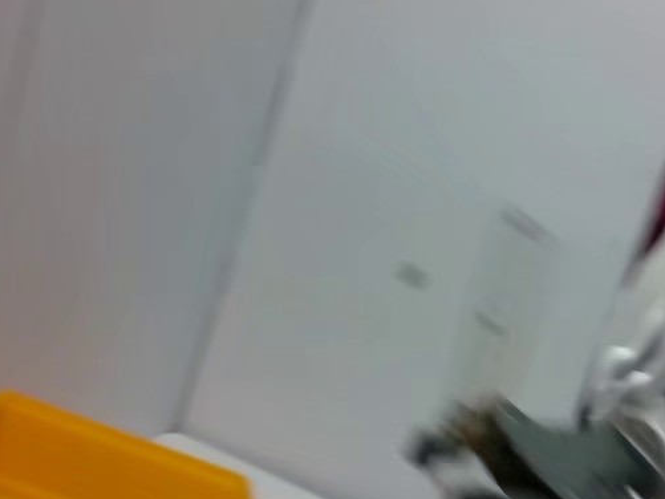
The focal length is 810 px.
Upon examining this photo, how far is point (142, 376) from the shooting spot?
0.805 m

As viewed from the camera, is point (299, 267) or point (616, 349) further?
point (616, 349)

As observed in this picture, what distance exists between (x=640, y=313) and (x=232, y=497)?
7.071 ft

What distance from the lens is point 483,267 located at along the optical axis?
849mm

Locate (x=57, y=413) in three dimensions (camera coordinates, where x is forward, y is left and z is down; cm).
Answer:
(57.1, 19.3, 11.6)

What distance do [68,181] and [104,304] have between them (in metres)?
0.142

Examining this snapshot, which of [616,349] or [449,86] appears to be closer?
[449,86]

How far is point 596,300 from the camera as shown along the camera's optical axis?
82.8 cm

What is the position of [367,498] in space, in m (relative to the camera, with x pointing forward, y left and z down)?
(0.881, -0.038, 0.274)

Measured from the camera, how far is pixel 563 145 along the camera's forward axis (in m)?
0.835

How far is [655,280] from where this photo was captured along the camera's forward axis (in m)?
2.461

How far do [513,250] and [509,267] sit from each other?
0.73 inches

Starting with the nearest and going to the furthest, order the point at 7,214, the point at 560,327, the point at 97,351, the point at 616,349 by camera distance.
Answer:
the point at 7,214 → the point at 97,351 → the point at 560,327 → the point at 616,349

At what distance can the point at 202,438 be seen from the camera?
91.7cm

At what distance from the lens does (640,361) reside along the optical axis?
2.010 metres

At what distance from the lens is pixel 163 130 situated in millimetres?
694

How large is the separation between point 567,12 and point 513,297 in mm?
298

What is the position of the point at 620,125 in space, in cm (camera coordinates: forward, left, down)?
(82.5, -29.1, -12.5)

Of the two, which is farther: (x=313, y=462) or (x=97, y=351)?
(x=313, y=462)

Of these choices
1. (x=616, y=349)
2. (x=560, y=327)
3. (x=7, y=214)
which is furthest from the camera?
(x=616, y=349)

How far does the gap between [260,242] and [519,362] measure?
0.308 metres

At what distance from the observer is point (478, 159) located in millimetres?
851

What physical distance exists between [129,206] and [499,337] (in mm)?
407
